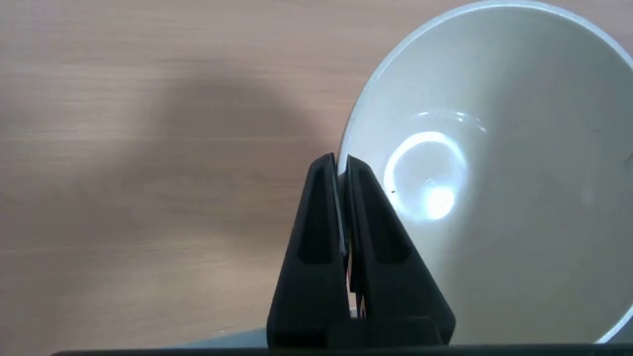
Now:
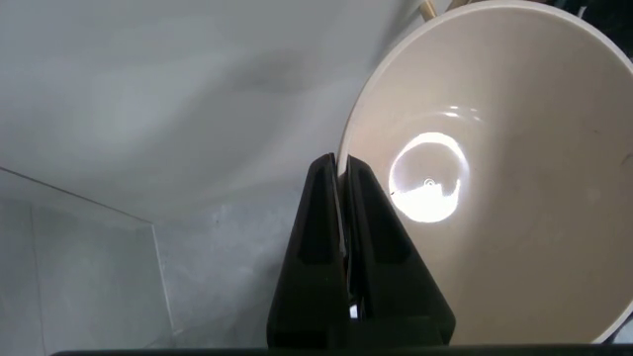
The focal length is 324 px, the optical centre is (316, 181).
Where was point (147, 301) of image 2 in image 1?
out of view
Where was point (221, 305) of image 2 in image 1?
out of view
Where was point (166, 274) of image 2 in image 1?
out of view
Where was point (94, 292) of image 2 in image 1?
out of view
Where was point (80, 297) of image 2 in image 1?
out of view
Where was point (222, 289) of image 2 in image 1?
out of view
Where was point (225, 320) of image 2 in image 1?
out of view
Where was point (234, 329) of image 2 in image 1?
out of view
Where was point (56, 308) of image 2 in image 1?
out of view
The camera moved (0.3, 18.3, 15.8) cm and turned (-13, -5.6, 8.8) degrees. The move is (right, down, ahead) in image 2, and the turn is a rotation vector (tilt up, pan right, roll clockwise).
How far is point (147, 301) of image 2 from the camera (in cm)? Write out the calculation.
Match in image 1: out of view, so can't triangulate
Depth ≈ 58.5 cm
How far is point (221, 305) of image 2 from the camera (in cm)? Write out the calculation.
Match in image 1: out of view, so can't triangulate
Depth ≈ 66.5 cm
